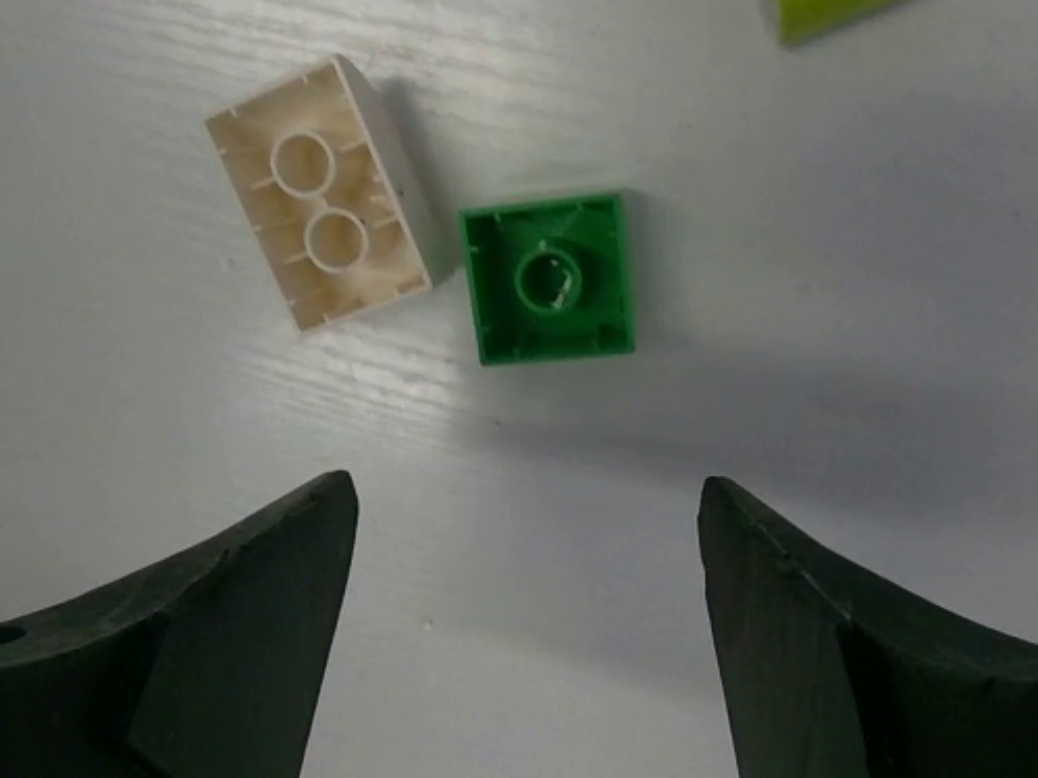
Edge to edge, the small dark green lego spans 31 millimeters.
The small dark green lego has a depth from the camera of 164 millimeters.
